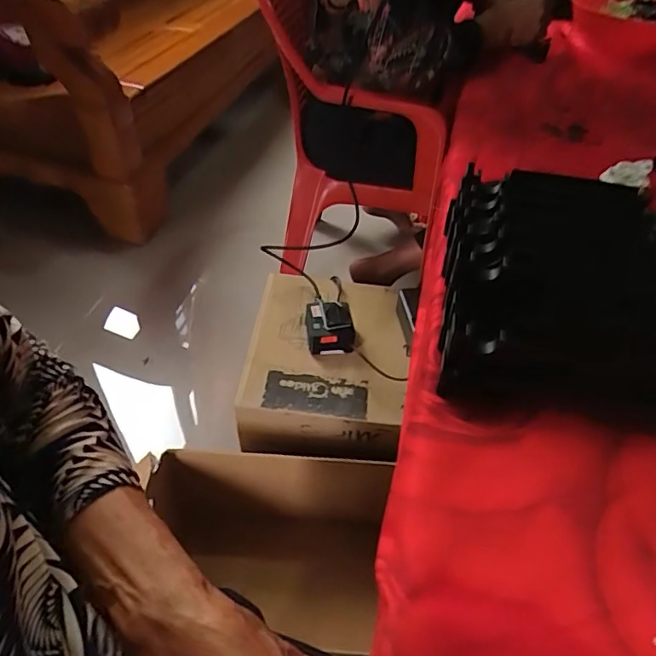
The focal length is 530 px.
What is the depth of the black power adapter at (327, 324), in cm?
86.5
